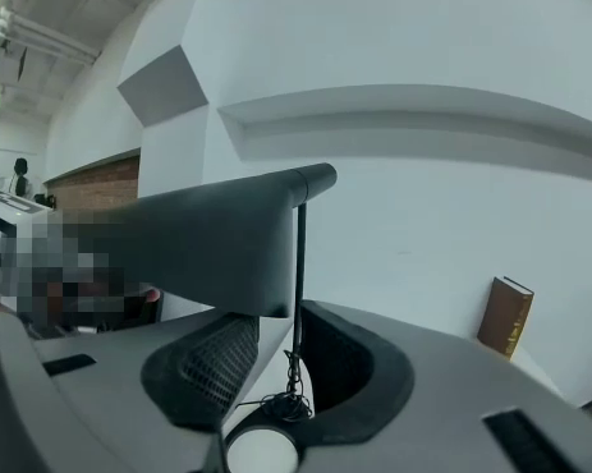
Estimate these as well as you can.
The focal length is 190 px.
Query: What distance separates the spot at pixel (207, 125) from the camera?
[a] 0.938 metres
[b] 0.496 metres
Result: b
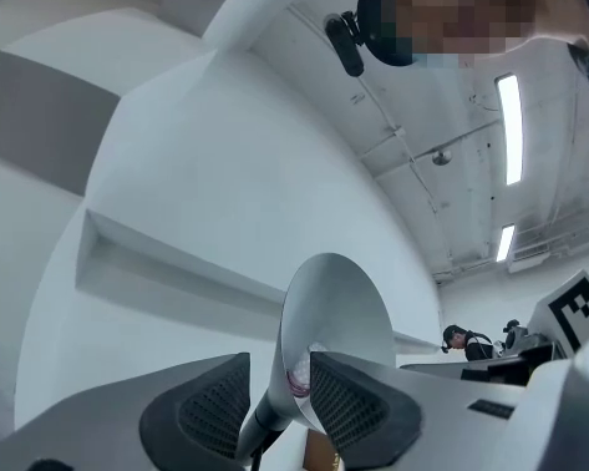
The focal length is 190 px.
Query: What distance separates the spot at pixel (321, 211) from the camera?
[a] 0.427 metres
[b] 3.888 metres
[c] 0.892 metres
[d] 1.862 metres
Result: c
